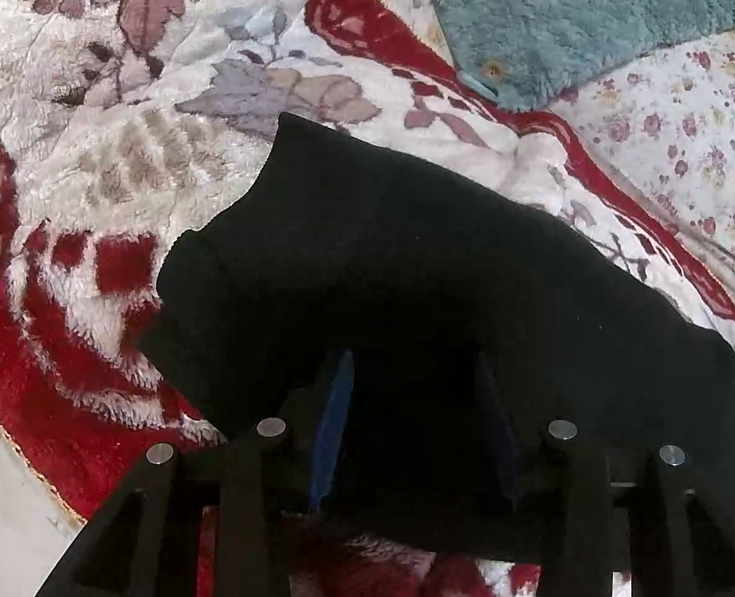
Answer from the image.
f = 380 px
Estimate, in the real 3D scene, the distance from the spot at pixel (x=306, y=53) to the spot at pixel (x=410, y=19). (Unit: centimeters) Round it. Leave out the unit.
19
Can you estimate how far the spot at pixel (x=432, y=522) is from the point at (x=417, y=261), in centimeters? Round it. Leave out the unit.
9
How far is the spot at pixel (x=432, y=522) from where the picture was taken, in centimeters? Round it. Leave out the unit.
11
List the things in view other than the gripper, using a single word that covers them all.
Textiles
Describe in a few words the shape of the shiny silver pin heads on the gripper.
Round and flat, like discs
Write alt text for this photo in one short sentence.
A robot gripper hovers over a black piece of fabric lying on a red and white patterned blanket.
